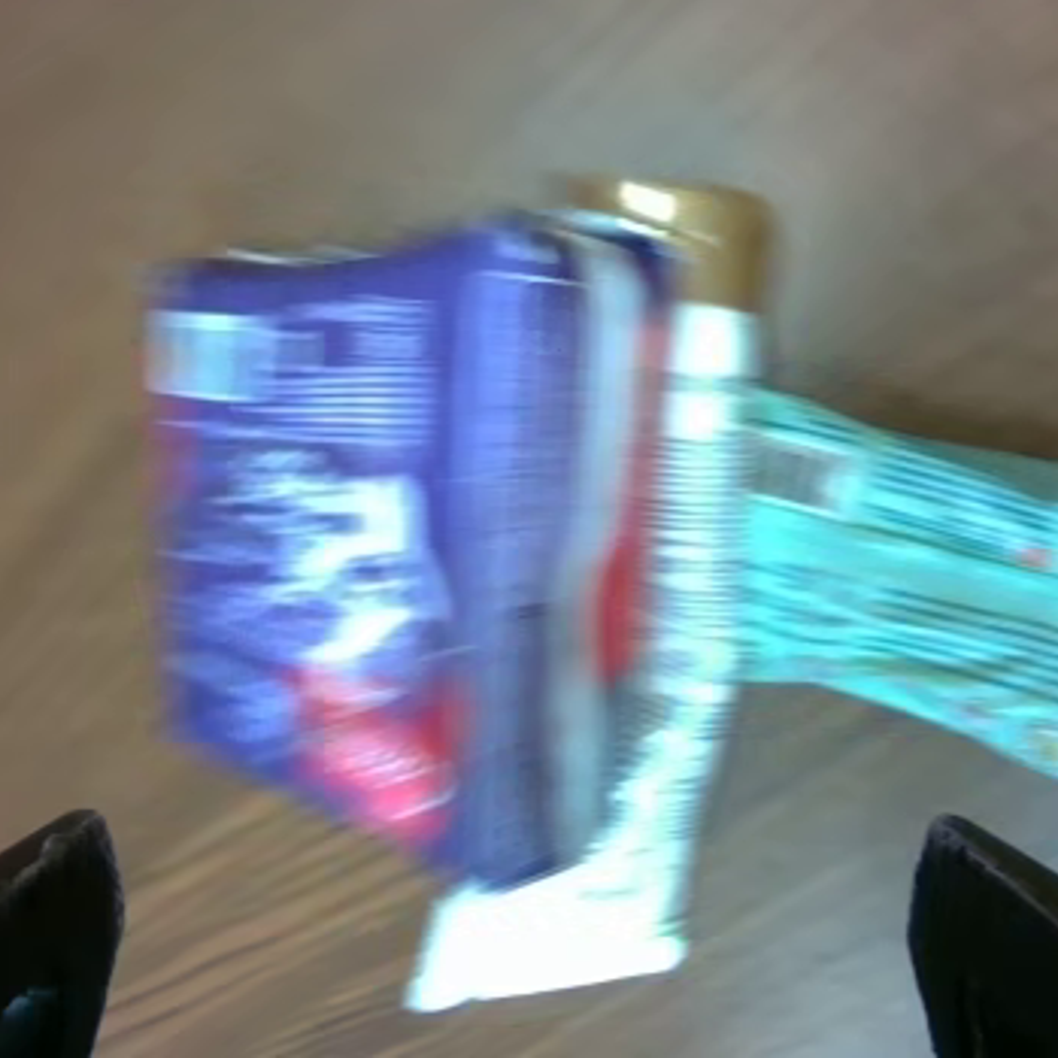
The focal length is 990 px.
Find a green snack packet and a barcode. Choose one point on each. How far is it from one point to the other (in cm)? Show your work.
Green snack packet: at (992, 589), depth ≈ 22.4 cm
Barcode: at (210, 347), depth ≈ 21.7 cm
Gap across the image ≈ 18.4 cm
Depth gap = 22.4 - 21.7 = 0.7 cm
Total distance = √(gap across the image² + depth gap²) = √(18.4² + 0.7²) = 18.4 cm
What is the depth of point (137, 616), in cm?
31.0
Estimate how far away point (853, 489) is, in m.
0.226
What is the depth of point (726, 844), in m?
0.274
